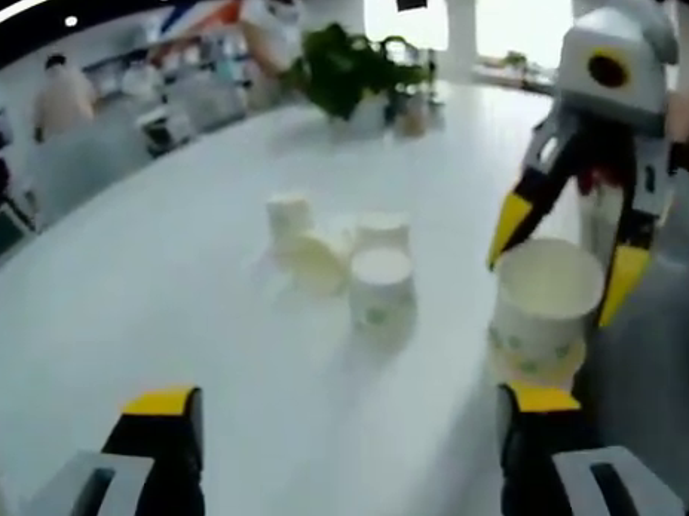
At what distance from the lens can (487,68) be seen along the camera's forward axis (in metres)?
2.907

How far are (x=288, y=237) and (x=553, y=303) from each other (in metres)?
0.308

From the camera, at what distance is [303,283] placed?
363 millimetres

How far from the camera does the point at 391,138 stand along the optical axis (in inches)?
30.88

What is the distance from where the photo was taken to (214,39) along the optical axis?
3.358 metres

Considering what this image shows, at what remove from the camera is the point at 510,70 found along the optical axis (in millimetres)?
2870

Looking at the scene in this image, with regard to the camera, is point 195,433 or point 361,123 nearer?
point 195,433

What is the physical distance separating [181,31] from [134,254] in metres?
5.225

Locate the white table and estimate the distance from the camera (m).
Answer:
(207, 335), 0.320 m

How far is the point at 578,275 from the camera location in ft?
0.491

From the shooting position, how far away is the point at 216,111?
7.537 feet

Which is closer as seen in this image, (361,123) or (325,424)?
(325,424)

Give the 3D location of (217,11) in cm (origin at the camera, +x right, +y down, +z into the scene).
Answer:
(-213.9, -416.3, 379.0)

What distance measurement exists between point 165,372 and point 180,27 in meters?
5.533

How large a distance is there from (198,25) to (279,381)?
5.667m

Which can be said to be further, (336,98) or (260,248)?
(336,98)

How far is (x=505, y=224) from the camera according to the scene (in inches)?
7.09

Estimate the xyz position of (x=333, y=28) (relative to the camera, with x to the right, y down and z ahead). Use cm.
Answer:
(-2.9, -60.9, 68.0)
